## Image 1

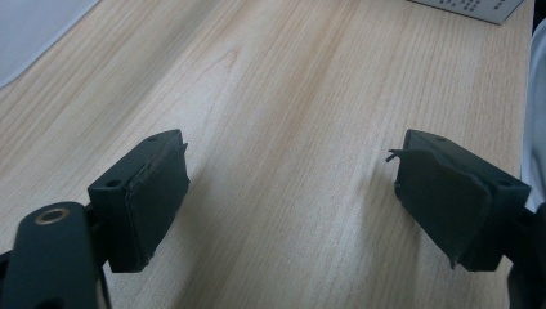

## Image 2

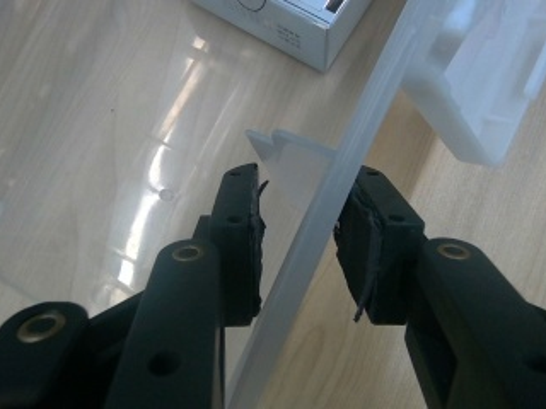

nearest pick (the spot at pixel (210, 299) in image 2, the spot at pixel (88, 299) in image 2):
The spot at pixel (210, 299) in image 2
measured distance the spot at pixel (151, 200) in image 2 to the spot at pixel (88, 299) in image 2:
5.4 cm
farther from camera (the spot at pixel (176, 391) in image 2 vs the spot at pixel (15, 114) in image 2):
The spot at pixel (15, 114) in image 2
